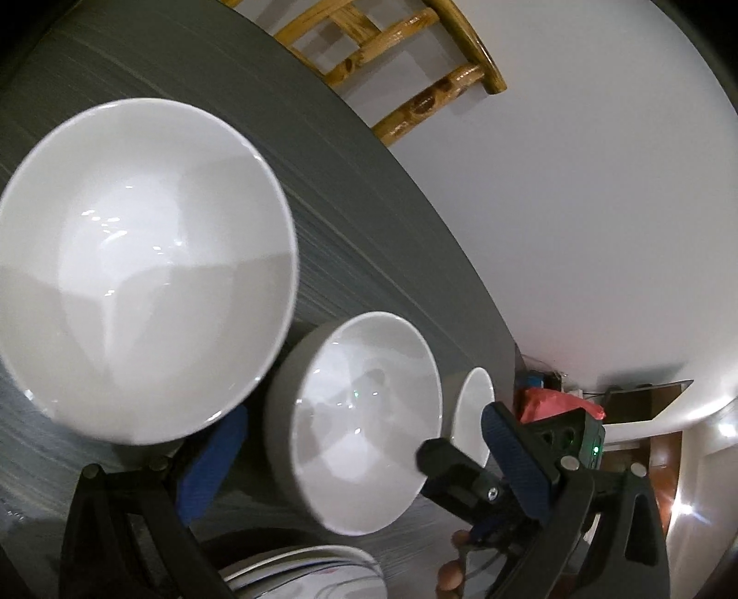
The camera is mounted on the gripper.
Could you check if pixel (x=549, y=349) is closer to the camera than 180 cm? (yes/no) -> yes
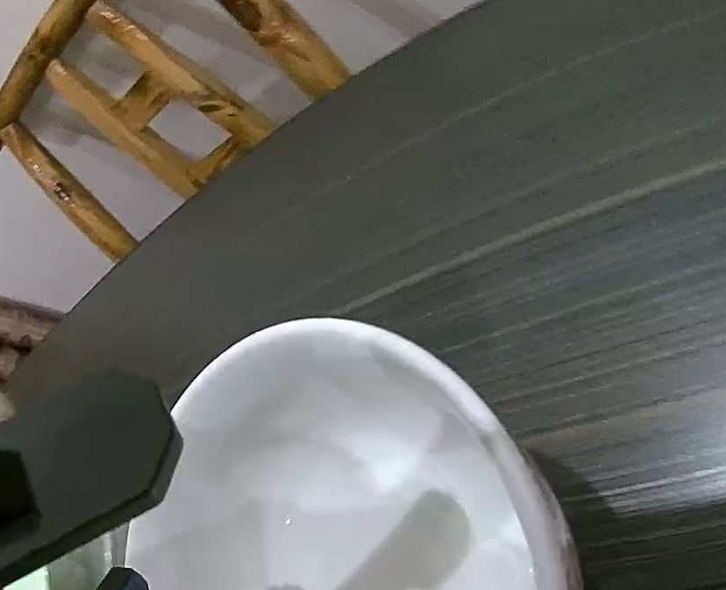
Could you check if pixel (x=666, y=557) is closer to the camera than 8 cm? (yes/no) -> no
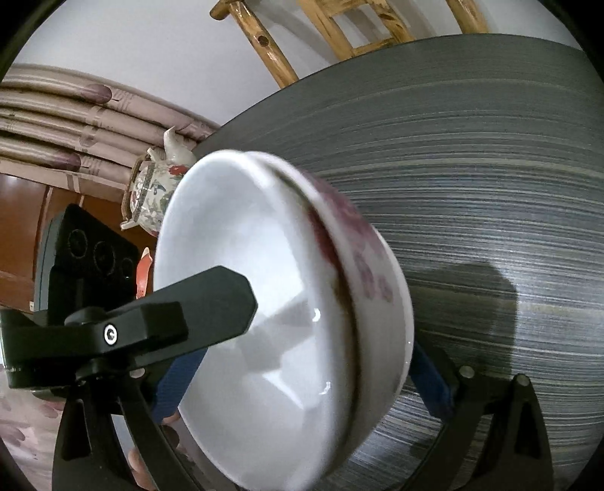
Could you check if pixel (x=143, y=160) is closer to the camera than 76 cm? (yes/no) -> yes
